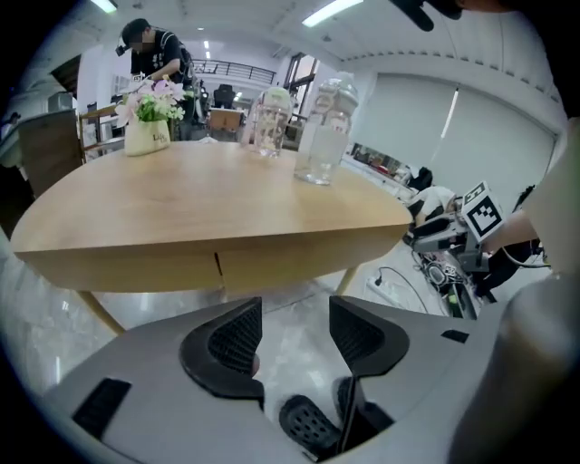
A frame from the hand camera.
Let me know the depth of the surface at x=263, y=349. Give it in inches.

13.7 in

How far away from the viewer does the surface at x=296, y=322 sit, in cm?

44.4 cm

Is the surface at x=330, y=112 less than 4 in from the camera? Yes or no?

No

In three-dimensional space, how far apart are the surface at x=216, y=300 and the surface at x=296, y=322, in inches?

11.8 in

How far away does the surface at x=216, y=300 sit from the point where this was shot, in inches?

16.6 in

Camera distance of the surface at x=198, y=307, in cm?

38.2 cm

